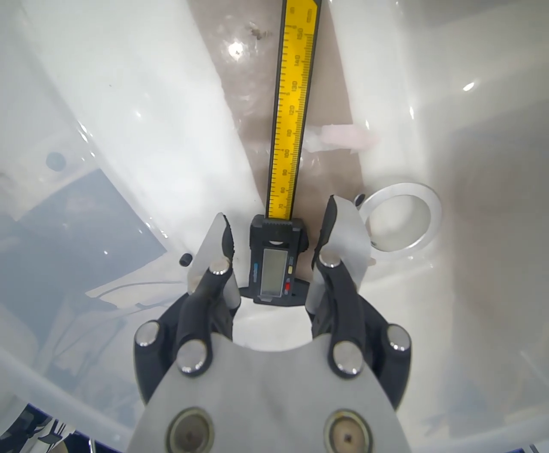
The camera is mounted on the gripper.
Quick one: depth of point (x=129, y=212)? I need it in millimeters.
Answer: Around 133 millimeters.
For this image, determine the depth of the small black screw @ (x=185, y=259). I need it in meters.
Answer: The depth is 0.146 meters.
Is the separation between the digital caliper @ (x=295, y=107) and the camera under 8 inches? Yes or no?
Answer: yes
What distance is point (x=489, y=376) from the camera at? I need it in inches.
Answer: About 8.5 inches from the camera.
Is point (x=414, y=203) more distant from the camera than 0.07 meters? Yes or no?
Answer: yes
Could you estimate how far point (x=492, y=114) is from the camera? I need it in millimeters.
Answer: Around 98 millimeters.
